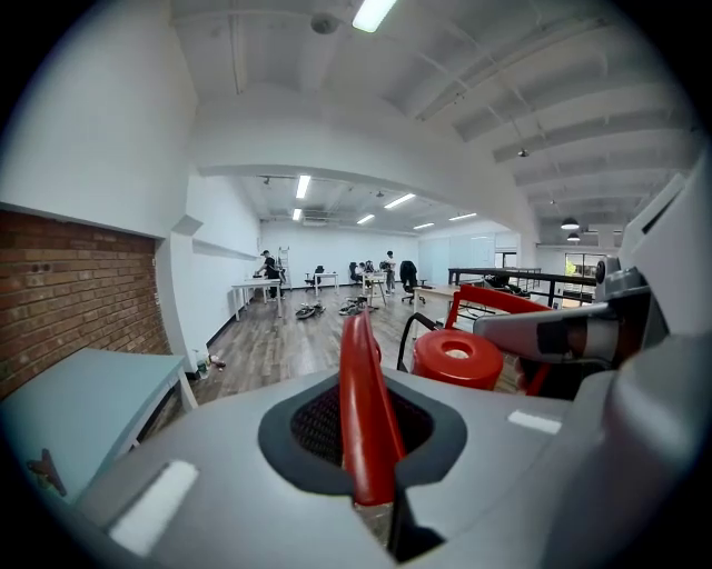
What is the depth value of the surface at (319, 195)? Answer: 483.8 cm.
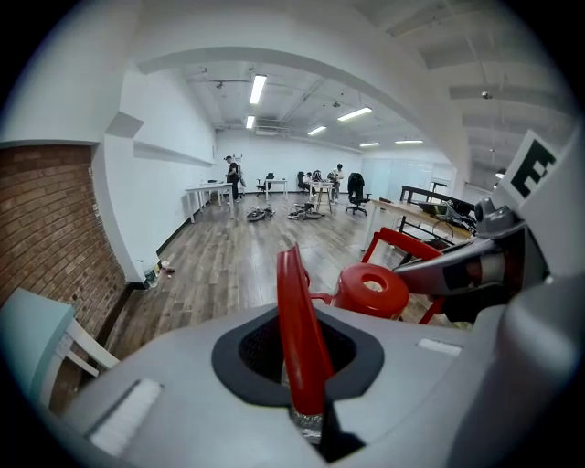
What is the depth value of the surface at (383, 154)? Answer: 540.2 cm.
